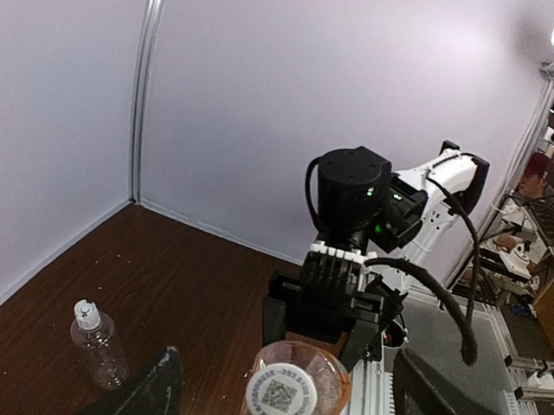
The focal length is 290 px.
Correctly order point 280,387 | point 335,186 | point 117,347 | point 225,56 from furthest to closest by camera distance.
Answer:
point 225,56 → point 117,347 → point 335,186 → point 280,387

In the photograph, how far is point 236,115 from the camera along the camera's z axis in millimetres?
702

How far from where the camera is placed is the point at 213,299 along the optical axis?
60.7cm

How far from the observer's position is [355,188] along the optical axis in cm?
23.1

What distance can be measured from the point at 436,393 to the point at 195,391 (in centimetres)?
47.3

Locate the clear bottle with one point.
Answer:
(98, 347)

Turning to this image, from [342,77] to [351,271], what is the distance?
56.6 cm

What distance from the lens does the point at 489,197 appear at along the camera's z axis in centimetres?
62.9

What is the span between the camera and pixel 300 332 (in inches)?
9.86

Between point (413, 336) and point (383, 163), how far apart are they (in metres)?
0.573

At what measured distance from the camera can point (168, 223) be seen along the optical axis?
0.790 meters

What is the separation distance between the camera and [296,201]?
765 millimetres

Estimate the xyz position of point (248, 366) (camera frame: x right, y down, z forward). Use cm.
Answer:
(-6.8, 27.8, 48.9)

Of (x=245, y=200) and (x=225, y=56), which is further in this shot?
(x=245, y=200)

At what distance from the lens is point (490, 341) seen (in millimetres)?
661

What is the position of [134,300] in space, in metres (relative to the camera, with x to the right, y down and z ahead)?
(-0.315, 0.176, 0.538)

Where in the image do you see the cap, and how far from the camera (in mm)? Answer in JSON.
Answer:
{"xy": [279, 393], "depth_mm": 104}

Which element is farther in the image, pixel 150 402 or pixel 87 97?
pixel 87 97

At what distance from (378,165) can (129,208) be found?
0.780m
